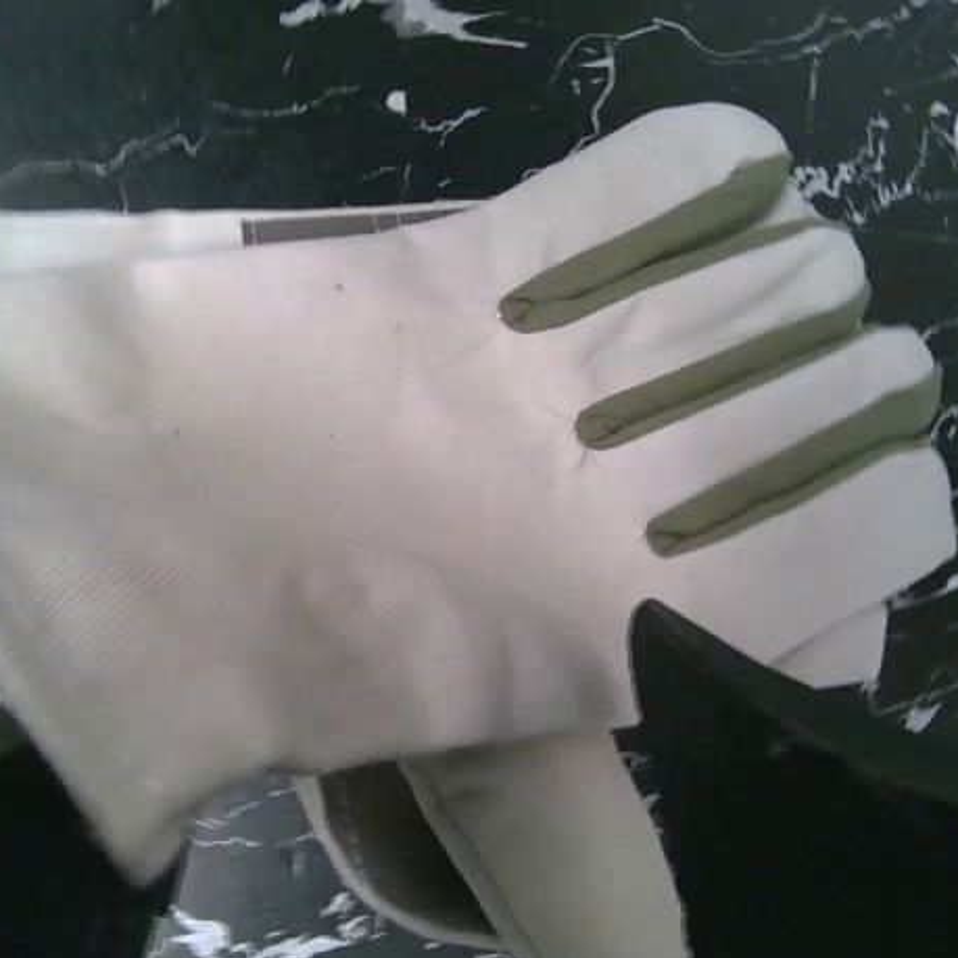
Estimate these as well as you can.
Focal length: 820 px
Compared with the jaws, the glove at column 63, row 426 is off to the left.
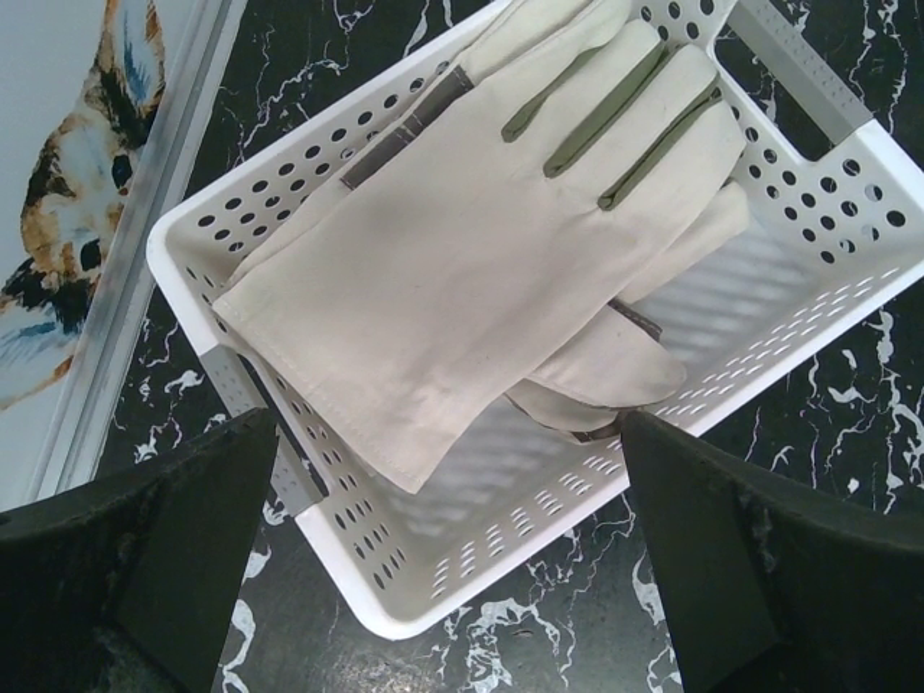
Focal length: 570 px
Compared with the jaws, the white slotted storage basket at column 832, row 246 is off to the right.
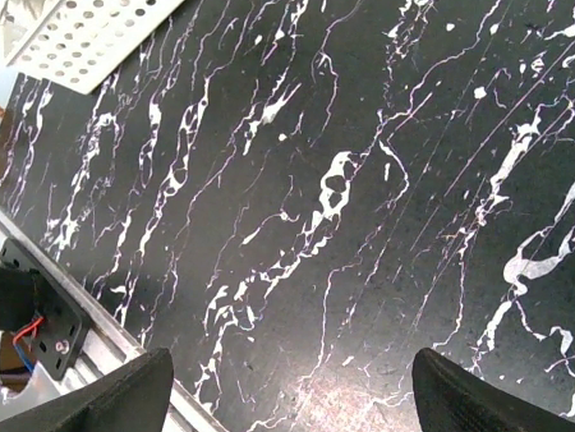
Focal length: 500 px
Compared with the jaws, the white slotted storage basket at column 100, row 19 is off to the left.
